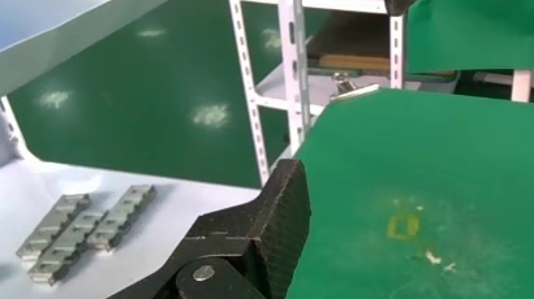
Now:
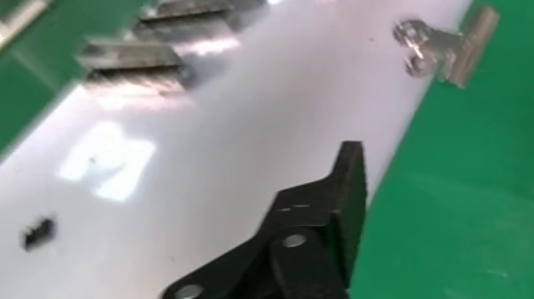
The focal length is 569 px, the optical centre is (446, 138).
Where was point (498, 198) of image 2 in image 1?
out of view
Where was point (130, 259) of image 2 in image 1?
out of view
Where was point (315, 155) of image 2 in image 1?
out of view
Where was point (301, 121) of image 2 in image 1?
out of view
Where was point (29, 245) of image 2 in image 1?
out of view
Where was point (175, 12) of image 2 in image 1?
out of view
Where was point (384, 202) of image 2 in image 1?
out of view
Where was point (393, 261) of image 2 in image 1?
out of view
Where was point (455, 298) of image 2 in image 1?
out of view
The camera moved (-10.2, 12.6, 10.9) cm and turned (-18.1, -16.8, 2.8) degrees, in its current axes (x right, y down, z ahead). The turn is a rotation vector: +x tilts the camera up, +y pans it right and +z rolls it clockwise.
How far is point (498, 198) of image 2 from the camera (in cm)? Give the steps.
Match in image 1: out of view, so can't triangulate
Depth ~ 29.0 cm
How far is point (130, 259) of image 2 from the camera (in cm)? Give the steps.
Match in image 1: out of view, so can't triangulate
Depth ~ 47.5 cm
